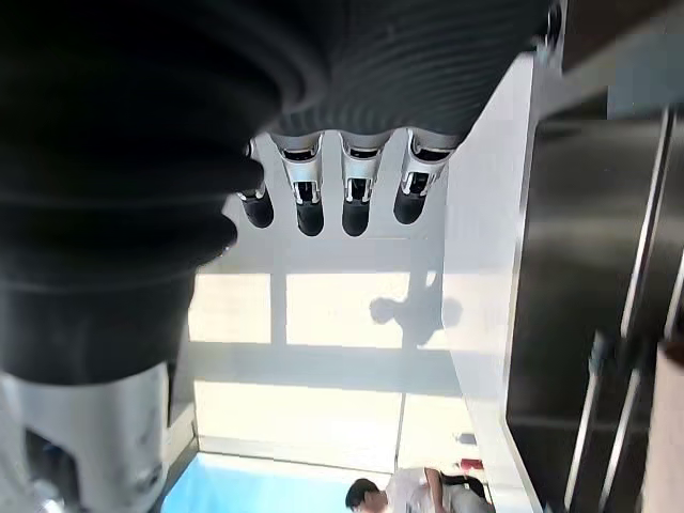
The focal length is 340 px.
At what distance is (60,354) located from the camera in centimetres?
6.1

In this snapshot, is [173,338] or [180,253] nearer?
[180,253]

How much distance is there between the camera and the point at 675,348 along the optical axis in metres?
0.17

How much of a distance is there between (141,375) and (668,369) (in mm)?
224

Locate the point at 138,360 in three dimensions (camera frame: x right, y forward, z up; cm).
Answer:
(-3.8, 6.9, -1.8)

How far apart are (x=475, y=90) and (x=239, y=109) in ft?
0.21

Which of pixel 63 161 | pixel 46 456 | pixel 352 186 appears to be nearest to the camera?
pixel 63 161

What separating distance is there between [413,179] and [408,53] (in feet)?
0.30

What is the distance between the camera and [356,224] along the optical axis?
0.19 metres

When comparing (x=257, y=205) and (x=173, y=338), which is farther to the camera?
(x=257, y=205)

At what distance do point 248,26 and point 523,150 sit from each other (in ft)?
1.52

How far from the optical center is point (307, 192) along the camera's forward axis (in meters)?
0.18

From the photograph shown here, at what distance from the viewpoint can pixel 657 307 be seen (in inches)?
8.86

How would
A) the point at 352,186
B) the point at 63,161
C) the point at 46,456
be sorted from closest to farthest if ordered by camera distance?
1. the point at 63,161
2. the point at 46,456
3. the point at 352,186

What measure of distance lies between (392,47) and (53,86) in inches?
2.46

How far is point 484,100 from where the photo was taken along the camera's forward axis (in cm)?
9.6

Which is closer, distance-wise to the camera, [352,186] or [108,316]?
[108,316]

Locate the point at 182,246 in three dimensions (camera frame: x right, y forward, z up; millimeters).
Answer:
(-28, 65, 5)

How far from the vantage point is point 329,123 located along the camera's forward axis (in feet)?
0.32

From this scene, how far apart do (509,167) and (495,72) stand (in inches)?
17.86

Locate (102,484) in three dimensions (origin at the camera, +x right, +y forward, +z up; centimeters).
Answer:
(-6.0, 9.1, -5.7)

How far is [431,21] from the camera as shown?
68 millimetres

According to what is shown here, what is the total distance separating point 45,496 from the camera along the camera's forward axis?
0.307ft
